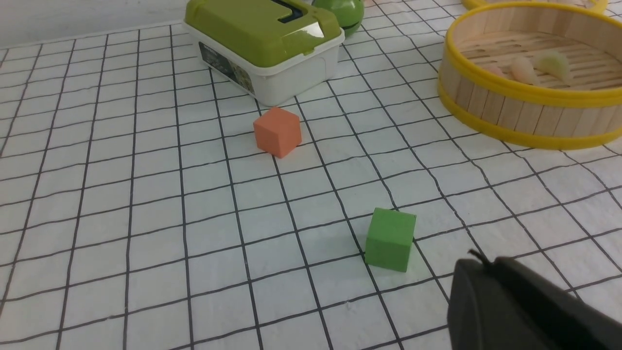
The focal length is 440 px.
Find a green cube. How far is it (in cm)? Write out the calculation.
Location: (391, 226)
Edge pixels: (384, 268), (395, 211)
Span in the image = √((395 − 384)² + (268 − 211)²) = 58 px
Actual span ≈ 4.7 cm
Distance = focal length × actual span ÷ span in the image = 440 × 4.7 ÷ 58 = 35.7 cm
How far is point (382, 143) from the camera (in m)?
0.476
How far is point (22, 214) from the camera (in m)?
0.427
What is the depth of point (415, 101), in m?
0.531
